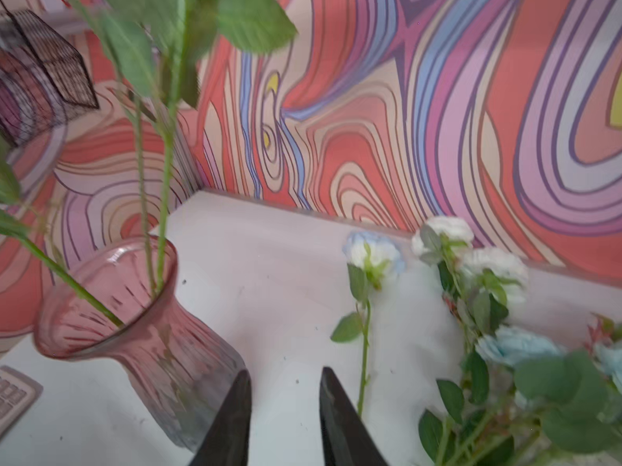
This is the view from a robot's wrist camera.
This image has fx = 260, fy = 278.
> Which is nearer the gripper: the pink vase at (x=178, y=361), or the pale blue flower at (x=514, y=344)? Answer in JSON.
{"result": "pink vase"}
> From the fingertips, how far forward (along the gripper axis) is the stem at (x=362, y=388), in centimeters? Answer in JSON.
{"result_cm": 13.1}
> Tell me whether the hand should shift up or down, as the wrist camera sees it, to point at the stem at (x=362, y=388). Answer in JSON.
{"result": "down"}
